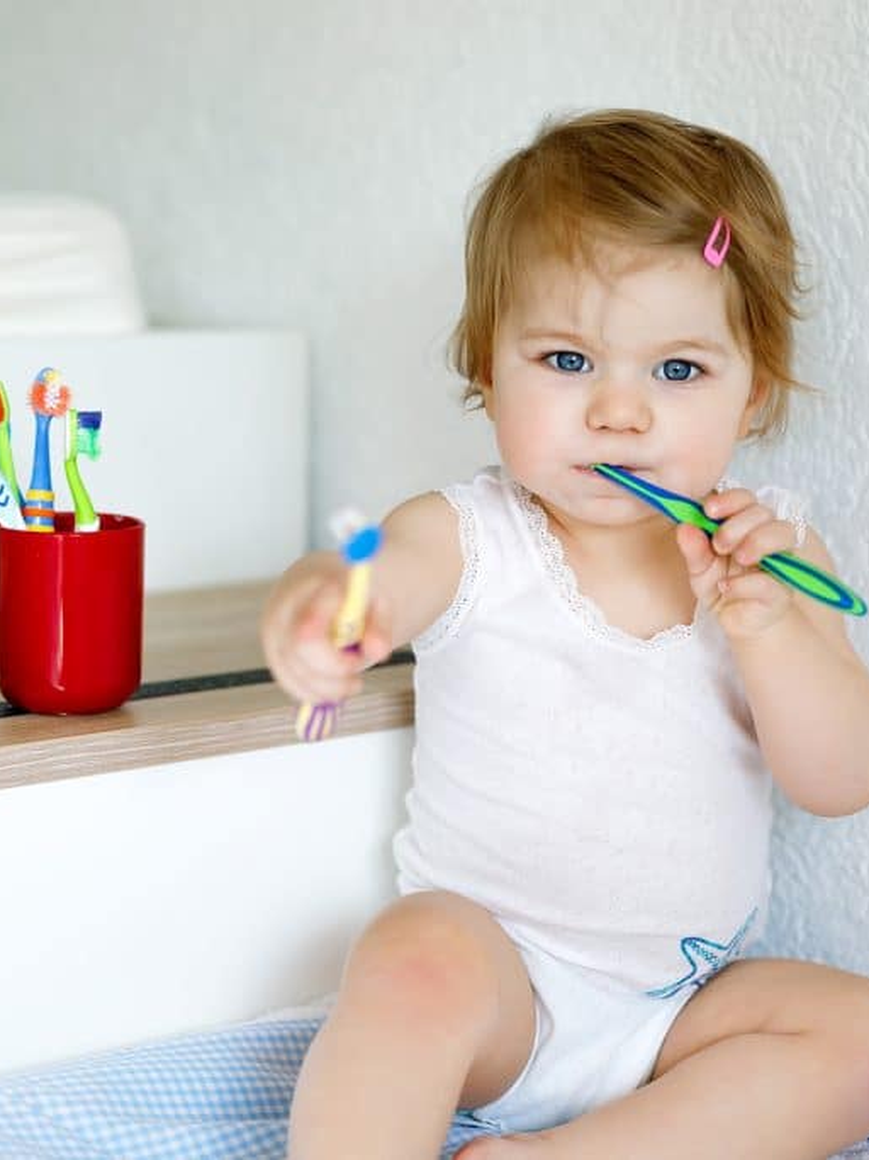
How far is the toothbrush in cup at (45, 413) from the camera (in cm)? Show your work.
Edges: (49, 367), (43, 531)
Actual size ≈ 9.8 cm
Apparent size = √((49 − 43)² + (531 − 367)²) = 164 px
Focal length ≈ 1750 px
Distance = focal length × actual size / apparent size = 1750 × 9.8 / 164 = 104.6 cm
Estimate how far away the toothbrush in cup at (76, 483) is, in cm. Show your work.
Edges: (84, 410), (80, 532)
Actual size ≈ 7.3 cm
Apparent size = √((84 − 80)² + (532 − 410)²) = 122 px
Distance = focal length × actual size / apparent size = 1750 × 7.3 / 122 = 104.7 cm
